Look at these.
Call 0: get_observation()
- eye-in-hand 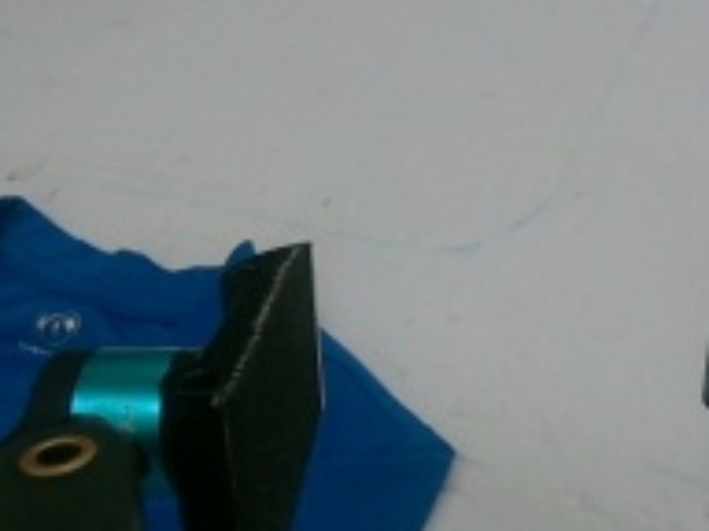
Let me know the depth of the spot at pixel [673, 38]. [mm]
about 295 mm

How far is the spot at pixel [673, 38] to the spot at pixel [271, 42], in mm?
about 180 mm

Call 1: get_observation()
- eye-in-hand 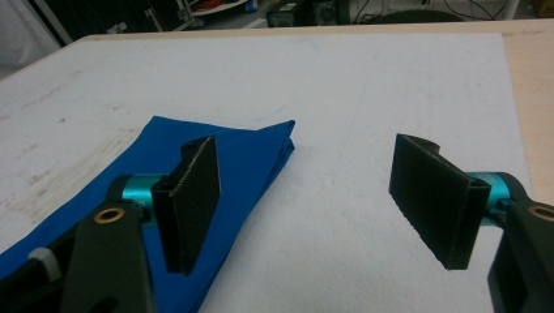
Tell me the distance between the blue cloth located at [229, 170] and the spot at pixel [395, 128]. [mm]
about 141 mm

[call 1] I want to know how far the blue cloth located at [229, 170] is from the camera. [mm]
about 227 mm

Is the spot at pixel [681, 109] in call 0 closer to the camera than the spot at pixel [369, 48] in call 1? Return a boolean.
true

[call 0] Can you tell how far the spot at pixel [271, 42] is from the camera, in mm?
about 380 mm

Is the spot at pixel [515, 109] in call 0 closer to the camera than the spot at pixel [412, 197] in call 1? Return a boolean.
false

